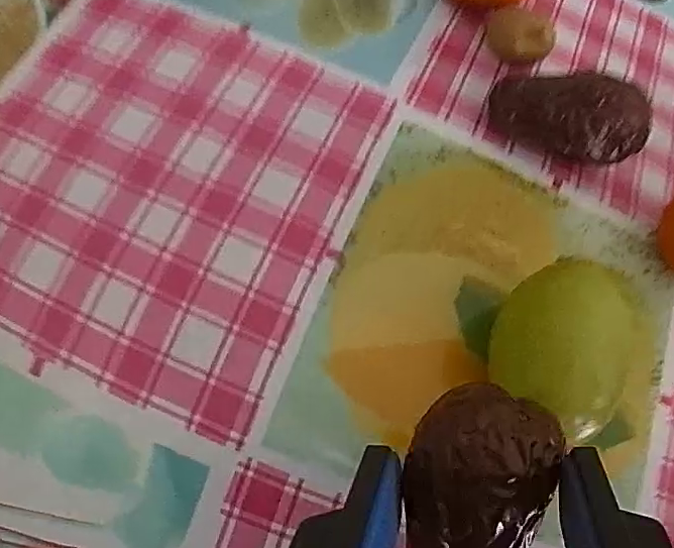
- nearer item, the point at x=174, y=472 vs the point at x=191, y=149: point at x=174, y=472
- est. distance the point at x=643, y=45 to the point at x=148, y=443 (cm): 25.6
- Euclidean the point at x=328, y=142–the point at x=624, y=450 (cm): 13.6
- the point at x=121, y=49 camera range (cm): 19.7
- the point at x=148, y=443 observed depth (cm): 15.4
